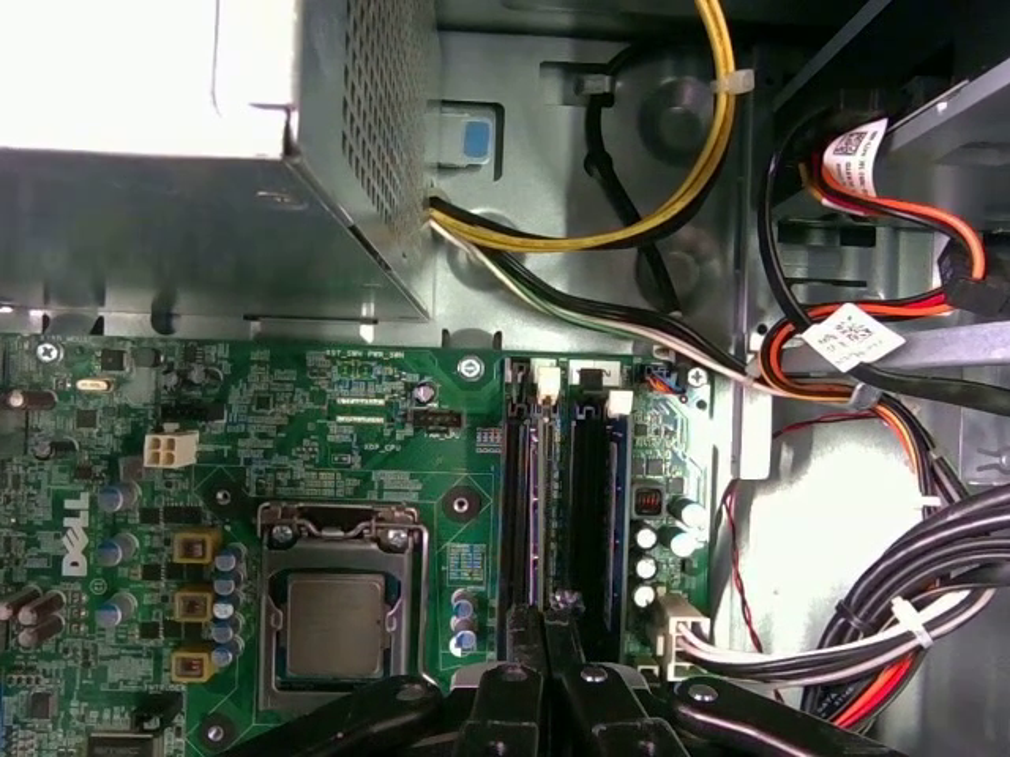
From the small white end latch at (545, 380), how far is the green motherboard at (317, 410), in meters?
Around 0.072m.
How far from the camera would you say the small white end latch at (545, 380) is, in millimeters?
Roughly 192mm.
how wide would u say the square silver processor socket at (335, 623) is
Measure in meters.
Roughly 0.030m.
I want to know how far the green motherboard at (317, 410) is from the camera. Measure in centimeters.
Maybe 19.8cm.
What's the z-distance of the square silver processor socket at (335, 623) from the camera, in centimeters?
The camera is 19.2cm from the square silver processor socket at (335, 623).
